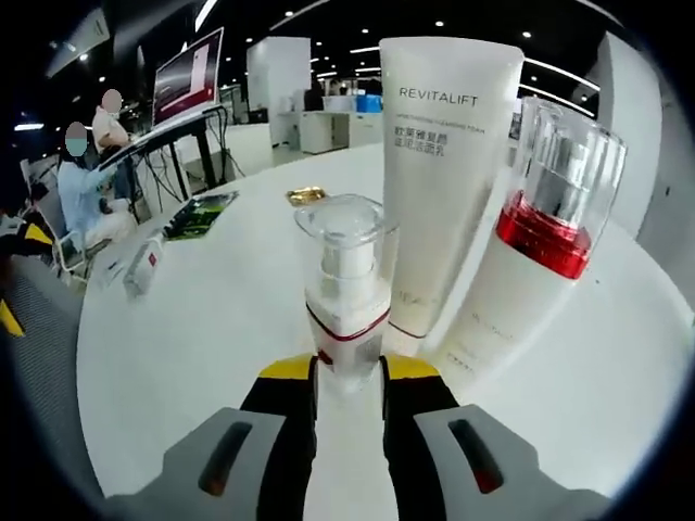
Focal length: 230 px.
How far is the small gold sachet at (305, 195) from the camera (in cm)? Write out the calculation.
Physical size ≈ 6.4 cm
Edge pixels: (287, 200), (323, 191)
Size in pixels = √((323 − 287)² + (200 − 191)²) = 37 px
Depth = focal length × physical size ÷ size in pixels = 230 × 6.4 ÷ 37 = 39.8 cm
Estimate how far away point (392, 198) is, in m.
0.10
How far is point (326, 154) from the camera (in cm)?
61.3
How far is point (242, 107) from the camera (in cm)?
400.6
